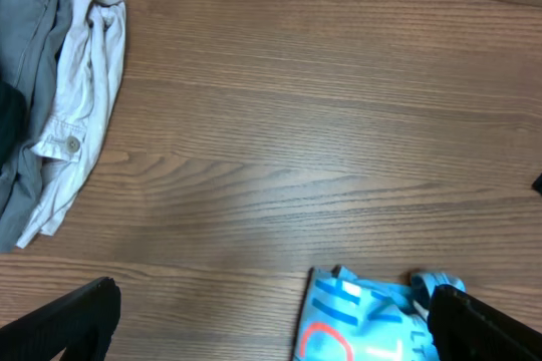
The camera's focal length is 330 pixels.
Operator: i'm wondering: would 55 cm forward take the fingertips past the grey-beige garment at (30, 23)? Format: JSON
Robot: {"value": true}
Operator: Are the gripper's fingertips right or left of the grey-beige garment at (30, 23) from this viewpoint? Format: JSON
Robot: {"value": "right"}
